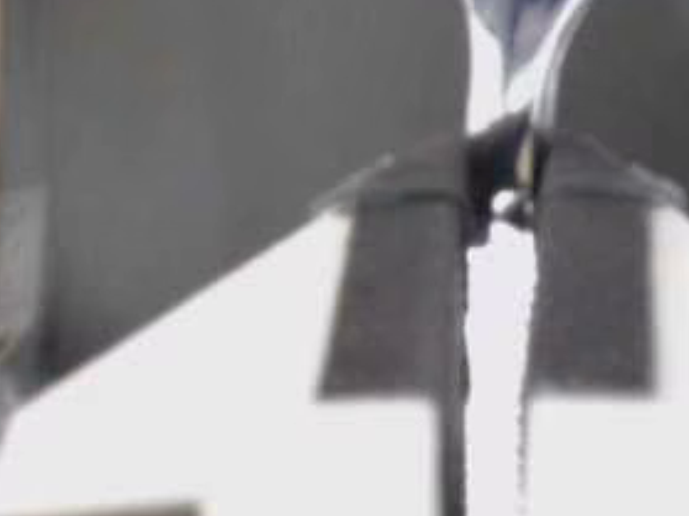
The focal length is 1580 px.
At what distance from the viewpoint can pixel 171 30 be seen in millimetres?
420

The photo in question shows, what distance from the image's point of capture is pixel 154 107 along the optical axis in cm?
41.5

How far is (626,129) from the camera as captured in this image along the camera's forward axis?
0.368m

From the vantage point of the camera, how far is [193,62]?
41.4cm

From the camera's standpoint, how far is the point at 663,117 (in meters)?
0.364

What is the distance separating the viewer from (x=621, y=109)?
0.369 meters
